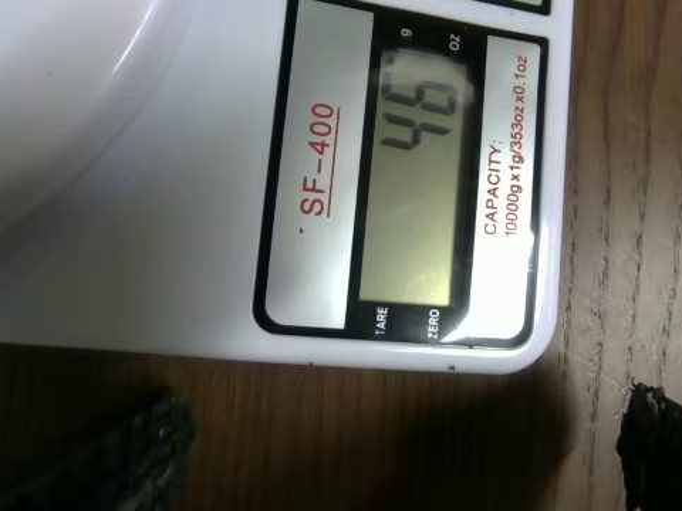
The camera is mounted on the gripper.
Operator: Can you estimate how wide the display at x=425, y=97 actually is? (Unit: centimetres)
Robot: Looks like 1.8 centimetres.
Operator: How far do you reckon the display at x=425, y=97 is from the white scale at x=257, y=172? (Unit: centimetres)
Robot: About 3.8 centimetres.
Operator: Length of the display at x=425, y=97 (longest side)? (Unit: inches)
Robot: Around 2.1 inches, longest side.
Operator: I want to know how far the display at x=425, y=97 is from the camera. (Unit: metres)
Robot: Depth: 0.098 metres.
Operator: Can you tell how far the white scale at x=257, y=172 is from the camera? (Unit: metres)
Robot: Depth: 0.090 metres.
